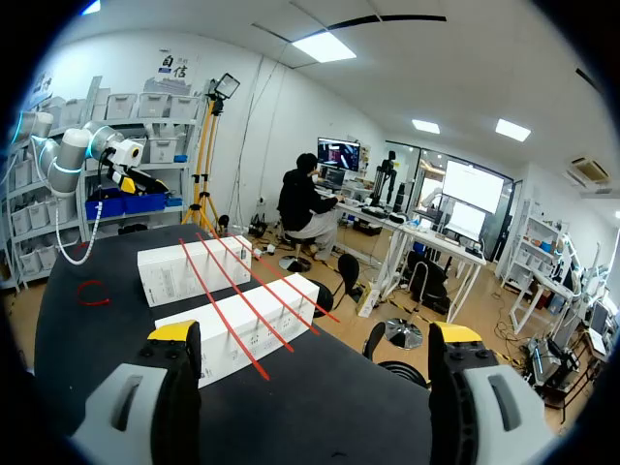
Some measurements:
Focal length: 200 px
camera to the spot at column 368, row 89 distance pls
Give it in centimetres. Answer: 277.4 cm
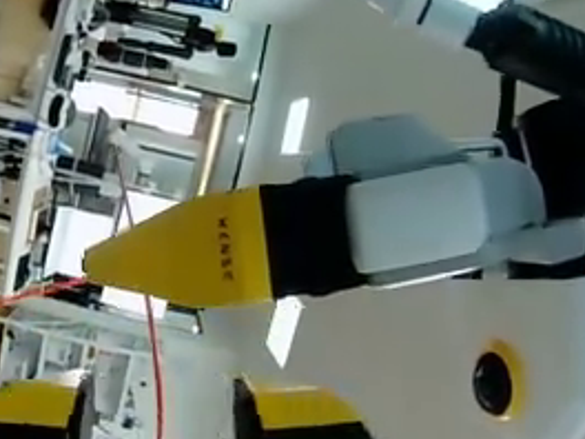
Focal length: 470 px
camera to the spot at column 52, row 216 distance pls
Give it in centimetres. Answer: 202.1 cm
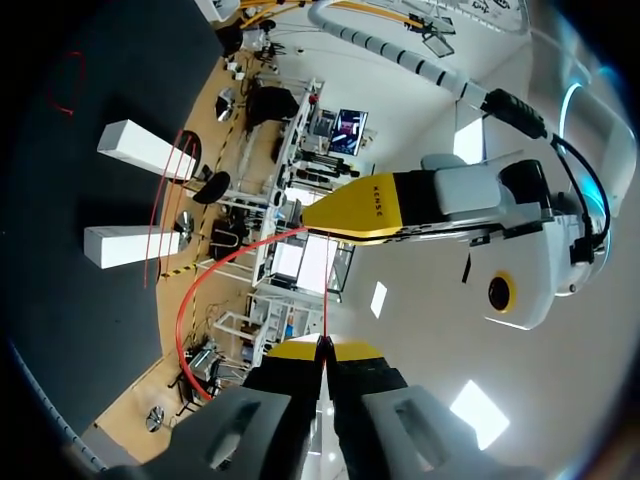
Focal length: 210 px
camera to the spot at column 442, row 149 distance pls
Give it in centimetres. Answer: 248.9 cm
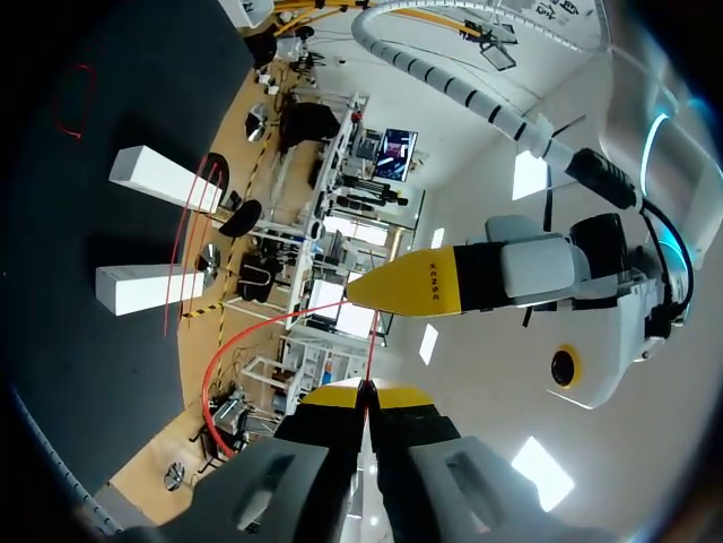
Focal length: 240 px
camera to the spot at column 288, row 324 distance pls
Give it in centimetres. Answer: 199.9 cm
